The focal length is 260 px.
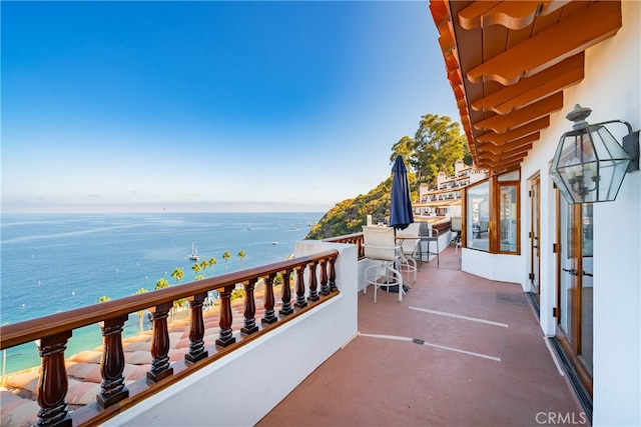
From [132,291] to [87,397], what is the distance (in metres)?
23.5

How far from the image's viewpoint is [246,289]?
2012 millimetres

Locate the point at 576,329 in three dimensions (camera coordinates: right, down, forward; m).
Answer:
(2.41, 1.09, 2.48)

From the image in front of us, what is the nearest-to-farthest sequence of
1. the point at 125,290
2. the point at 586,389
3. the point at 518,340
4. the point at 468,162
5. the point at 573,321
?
the point at 586,389, the point at 573,321, the point at 518,340, the point at 468,162, the point at 125,290

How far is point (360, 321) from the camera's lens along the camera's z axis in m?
3.73

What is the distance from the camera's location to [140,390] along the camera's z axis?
1355 millimetres

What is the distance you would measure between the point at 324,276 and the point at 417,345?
4.55 ft

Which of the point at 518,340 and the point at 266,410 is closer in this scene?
the point at 266,410

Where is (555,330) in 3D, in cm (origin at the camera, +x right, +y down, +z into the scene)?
(285, 142, 319)

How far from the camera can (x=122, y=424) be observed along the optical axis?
122 cm

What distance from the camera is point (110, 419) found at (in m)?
1.21

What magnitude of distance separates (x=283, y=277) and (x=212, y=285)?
0.75 meters

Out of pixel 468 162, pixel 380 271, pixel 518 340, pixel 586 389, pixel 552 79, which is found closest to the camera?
pixel 552 79

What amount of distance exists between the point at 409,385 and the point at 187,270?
38131 millimetres

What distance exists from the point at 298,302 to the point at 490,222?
534 centimetres

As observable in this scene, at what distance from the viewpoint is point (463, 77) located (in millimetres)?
1653

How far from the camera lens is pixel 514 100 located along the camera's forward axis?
1.89m

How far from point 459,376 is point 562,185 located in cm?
195

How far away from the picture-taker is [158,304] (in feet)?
4.66

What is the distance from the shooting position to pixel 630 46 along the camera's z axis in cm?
130

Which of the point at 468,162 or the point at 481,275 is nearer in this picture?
the point at 481,275

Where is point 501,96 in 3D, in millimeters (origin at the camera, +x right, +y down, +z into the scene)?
(1316, -853, 1914)
